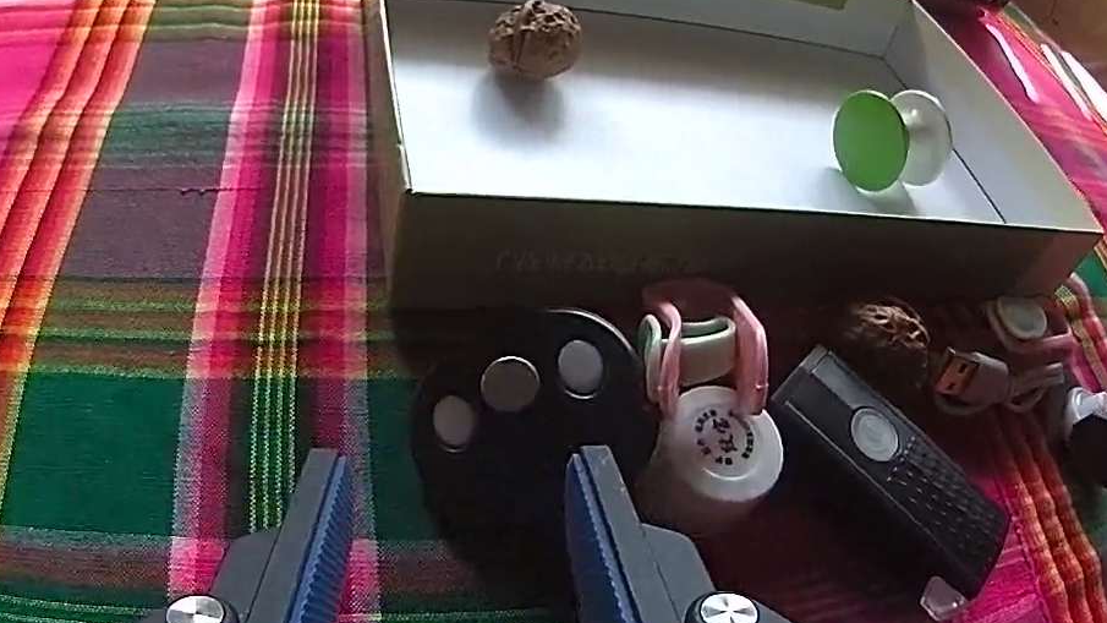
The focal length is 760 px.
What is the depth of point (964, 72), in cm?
25.2
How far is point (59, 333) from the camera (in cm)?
15.3
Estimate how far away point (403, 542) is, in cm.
13.6
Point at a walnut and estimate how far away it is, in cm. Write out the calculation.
Position in the image: (537, 37)
Opposite edges: (489, 35), (579, 46)
Apparent size = sqrt((579 - 489)^2 + (46 - 35)^2) = 91 px
Actual size ≈ 2.8 cm
Depth = focal length * actual size / apparent size = 760 * 2.8 / 91 = 23.4 cm
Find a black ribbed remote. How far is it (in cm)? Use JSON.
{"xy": [892, 469], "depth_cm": 13.4}
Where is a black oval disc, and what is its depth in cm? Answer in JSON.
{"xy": [533, 414], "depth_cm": 13.7}
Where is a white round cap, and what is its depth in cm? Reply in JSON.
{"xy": [714, 444], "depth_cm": 13.7}
